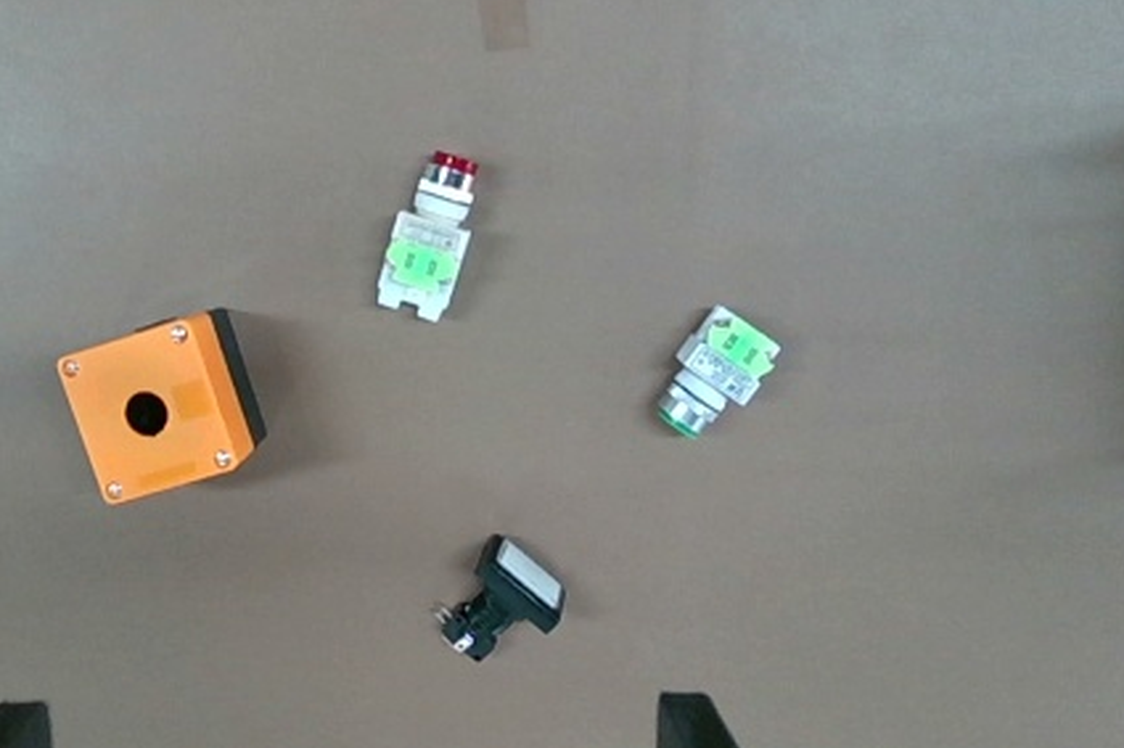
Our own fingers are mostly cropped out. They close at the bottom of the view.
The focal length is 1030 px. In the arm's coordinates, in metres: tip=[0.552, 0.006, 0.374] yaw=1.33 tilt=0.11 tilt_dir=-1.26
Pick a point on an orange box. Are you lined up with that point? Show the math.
Orange box: pixel (162, 400)
Spot straight below the gripper: (474, 346)
Offset right in the image ≈ -0.146 m
Offset up in the image ≈ -0.014 m
Image right, in the arm's axes = (cos(yaw), sin(yaw)) = (cos(1.33), sin(1.33)) = (0.238, 0.971)
Image up, in the arm's axes = (-sin(yaw), cos(yaw)) = (-0.971, 0.238)
Move = offset right × image right + offset up × image up = -0.146 × (0.238, 0.971) + (-0.014) × (-0.971, 0.238) = (-0.021, -0.145) m
Goal = tip + move = (0.552, 0.006) + (-0.021, -0.145) = (0.531, -0.139) m
Length of the move = √((-0.021)² + (-0.145)²) = 0.147 m
Lined up (within 0.02 m)? 0.147 ≥ 0.02, so no
